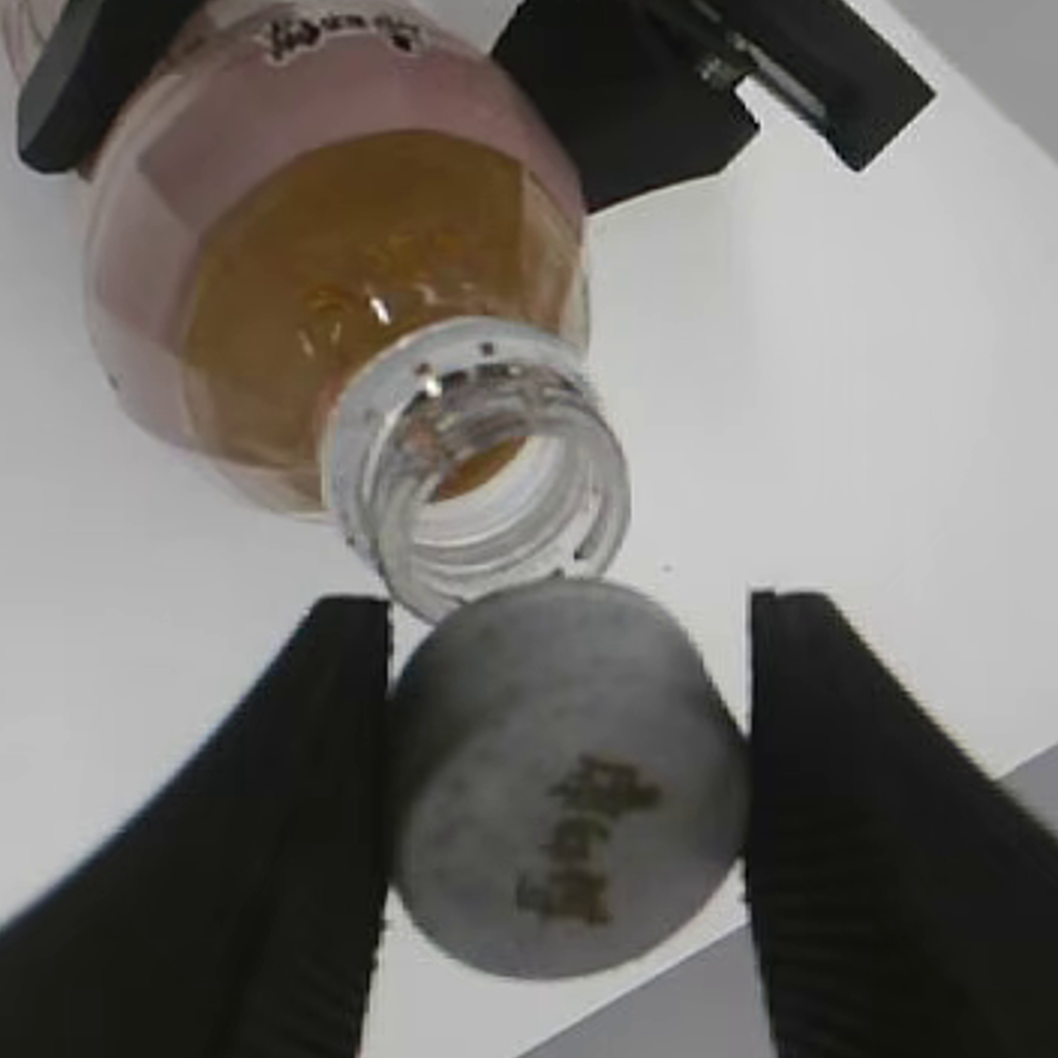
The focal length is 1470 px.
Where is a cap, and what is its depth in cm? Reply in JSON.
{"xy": [569, 779], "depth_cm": 10.9}
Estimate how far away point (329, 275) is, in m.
0.151
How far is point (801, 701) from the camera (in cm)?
9.9
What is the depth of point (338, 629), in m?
0.111
